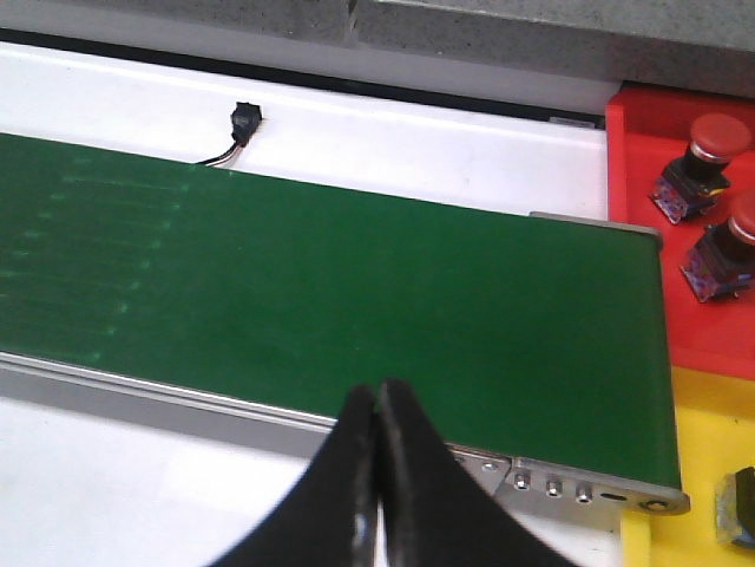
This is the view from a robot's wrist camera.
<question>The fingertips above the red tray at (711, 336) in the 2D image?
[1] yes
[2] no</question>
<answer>2</answer>
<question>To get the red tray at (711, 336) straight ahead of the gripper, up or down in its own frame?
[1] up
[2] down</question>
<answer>2</answer>
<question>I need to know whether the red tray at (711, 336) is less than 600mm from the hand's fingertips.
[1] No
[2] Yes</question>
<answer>2</answer>
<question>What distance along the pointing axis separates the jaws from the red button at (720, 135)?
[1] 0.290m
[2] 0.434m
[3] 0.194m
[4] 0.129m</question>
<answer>1</answer>
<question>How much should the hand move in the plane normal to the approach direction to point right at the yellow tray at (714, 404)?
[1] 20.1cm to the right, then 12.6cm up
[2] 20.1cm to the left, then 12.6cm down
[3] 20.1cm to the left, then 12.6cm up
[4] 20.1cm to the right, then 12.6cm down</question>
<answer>4</answer>
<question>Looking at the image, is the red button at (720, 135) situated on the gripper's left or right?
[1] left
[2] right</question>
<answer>2</answer>
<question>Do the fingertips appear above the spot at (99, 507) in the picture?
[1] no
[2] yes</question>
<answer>2</answer>
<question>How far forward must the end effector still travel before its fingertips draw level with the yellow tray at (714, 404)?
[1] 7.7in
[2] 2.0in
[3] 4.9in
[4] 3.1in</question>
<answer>1</answer>
